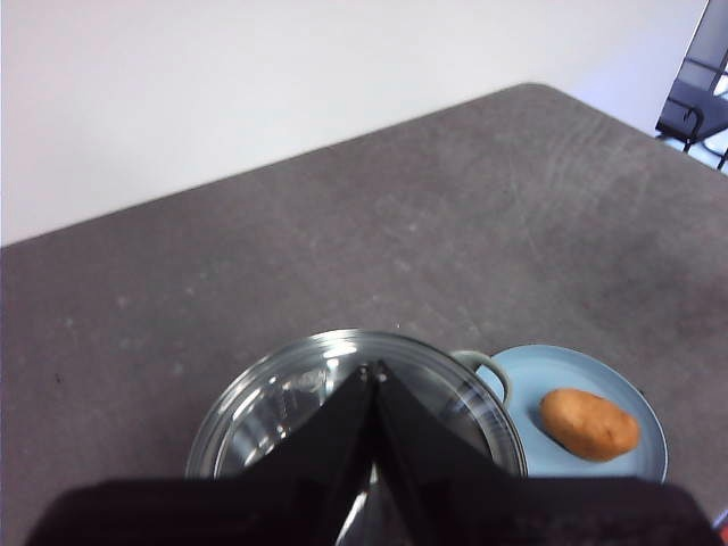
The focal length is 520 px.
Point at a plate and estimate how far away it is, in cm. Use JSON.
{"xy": [534, 375], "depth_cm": 59.4}
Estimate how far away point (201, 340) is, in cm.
62.6
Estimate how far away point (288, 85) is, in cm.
83.4
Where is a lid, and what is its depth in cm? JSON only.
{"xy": [284, 393], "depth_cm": 45.0}
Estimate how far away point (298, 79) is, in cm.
83.8
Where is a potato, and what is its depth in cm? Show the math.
Location: (589, 424)
Opposite edges: (575, 455), (600, 395)
Apparent size = √((600 - 575)² + (455 - 395)²) = 65 px
Real size ≈ 6.4 cm
Distance = focal length · real size / apparent size = 520 · 6.4 / 65 = 51.2 cm
